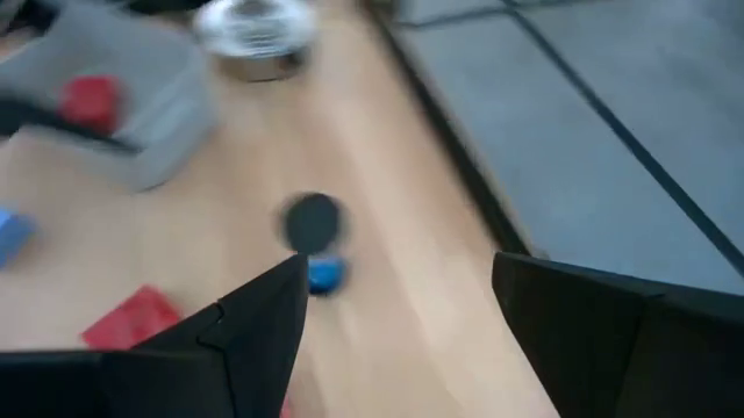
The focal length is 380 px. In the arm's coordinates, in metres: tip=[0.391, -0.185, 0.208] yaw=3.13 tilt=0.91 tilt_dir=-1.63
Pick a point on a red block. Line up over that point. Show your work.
Red block: pixel (91, 98)
Spot straight below the gripper: (367, 377)
Gap right in the picture ≈ -0.286 m
Gap up in the picture ≈ 0.255 m
Picture right, in the arm's axes = (cos(yaw), sin(yaw)) = (cos(3.13), sin(3.13)) = (-1.000, 0.012)
Picture up, in the arm's axes = (-sin(yaw), cos(yaw)) = (-0.012, -1.000)
Move = gap right · picture right + gap up · picture up = -0.286 · (-1.000, 0.012) + 0.255 · (-0.012, -1.000) = (0.283, -0.258) m
New position = tip + move = (0.391, -0.185) + (0.283, -0.258) = (0.674, -0.443) m
Distance to move = √(0.283² + (-0.258)²) = 0.383 m
Lined up before moving (within 0.02 m)? 0.383 ≥ 0.02, so no
